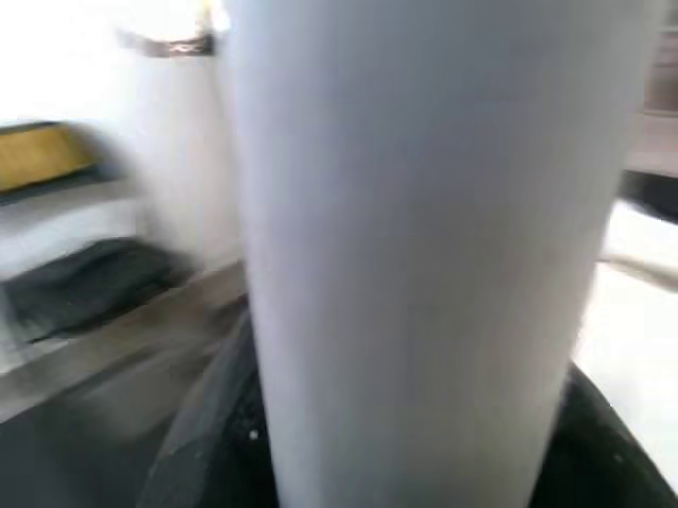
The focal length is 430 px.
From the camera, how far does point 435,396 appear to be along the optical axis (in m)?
0.06

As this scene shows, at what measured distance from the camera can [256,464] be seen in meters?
0.06

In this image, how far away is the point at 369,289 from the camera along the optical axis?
5.5cm

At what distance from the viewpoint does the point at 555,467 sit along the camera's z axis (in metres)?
0.07

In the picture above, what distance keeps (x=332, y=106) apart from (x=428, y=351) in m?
0.03

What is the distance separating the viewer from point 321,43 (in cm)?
4.6

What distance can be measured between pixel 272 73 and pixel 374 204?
0.02m

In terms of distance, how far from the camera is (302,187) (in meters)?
0.05

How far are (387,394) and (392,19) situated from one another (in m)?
0.05

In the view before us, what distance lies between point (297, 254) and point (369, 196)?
13mm

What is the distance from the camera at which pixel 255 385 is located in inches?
2.41

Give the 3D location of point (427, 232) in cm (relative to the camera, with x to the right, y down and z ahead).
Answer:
(1.0, -0.2, 5.1)

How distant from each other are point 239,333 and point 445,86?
0.145 feet

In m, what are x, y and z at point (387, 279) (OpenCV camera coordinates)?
(0.006, 0.004, 0.054)

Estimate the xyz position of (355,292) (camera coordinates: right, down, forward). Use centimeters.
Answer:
(0.2, 0.5, 5.5)

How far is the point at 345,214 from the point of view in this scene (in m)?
0.05

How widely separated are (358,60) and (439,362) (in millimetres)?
39

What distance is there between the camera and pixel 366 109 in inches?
1.84
